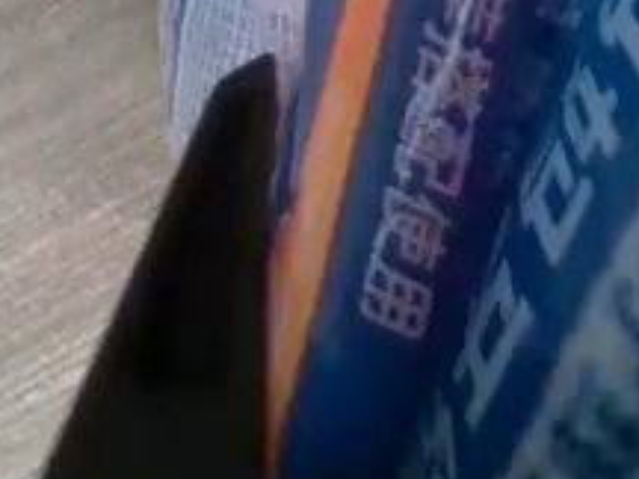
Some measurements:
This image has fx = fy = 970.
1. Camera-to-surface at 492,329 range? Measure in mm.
70 millimeters.
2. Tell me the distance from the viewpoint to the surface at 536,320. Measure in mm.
66 millimeters.
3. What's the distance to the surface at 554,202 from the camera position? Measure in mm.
63 millimeters.
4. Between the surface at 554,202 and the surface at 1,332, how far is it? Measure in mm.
161 millimeters.
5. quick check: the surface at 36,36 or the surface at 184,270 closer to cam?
The surface at 184,270.
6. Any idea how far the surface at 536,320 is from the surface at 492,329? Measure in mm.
5 millimeters.
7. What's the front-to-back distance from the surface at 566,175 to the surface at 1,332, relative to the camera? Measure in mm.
139 millimeters.
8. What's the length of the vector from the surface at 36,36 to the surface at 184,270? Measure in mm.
109 millimeters.
